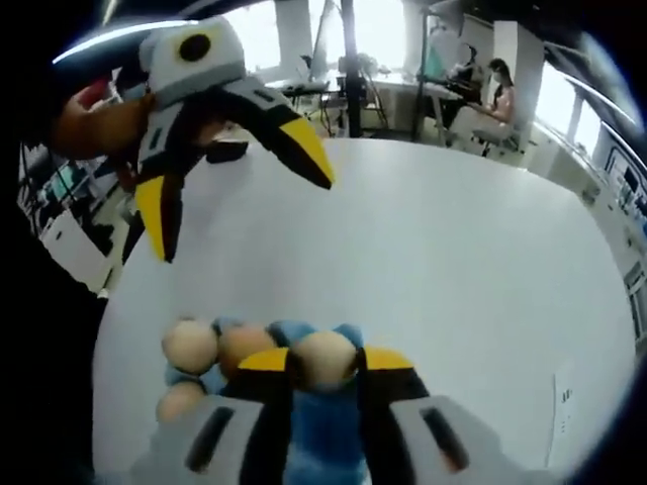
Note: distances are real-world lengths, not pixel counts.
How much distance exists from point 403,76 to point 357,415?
7.888 feet

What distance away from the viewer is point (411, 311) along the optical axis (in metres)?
0.163

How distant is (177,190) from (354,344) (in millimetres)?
146

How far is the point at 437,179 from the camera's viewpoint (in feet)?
0.946

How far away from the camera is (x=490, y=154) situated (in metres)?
1.409

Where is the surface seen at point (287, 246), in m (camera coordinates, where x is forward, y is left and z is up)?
(0.217, 0.039, 0.003)

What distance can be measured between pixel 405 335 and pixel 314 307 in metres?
0.078

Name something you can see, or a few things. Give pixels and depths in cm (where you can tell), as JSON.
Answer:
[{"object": "pale brown egg", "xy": [324, 359], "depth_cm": 9.5}, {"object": "blue moulded egg tray", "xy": [328, 441]}, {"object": "white table", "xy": [455, 262], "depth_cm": 19.1}]

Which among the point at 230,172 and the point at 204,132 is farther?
the point at 230,172

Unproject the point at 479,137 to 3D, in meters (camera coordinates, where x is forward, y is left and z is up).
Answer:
(1.278, -1.316, 0.950)

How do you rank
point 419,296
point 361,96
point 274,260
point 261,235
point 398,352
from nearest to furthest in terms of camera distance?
point 398,352 → point 419,296 → point 274,260 → point 261,235 → point 361,96

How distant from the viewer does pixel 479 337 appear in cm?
13.9

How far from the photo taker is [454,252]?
0.199 m

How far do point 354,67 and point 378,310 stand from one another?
1.923ft

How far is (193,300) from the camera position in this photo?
0.178 m

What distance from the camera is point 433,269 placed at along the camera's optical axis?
18.9 cm

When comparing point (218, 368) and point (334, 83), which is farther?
point (334, 83)

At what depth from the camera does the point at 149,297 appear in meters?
0.180
